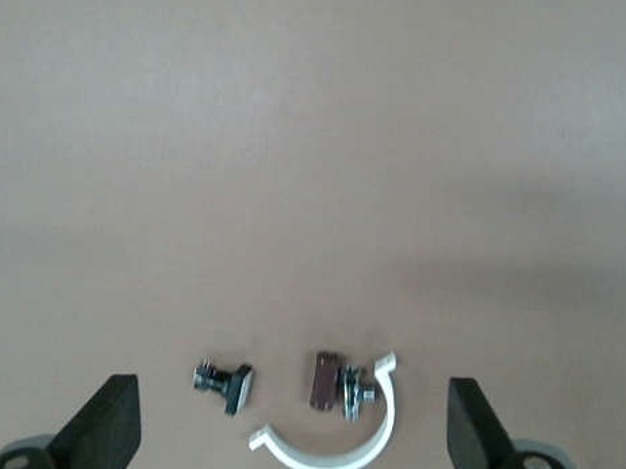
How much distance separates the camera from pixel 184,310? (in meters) Pixel 184,310 sits about 0.618 m away.
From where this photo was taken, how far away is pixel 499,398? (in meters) I'd say 0.607 m.
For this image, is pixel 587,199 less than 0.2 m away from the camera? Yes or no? no
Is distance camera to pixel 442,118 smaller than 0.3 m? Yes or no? no
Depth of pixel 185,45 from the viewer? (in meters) 0.561 m or so.
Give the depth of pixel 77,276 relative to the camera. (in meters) 0.621 m from the camera.
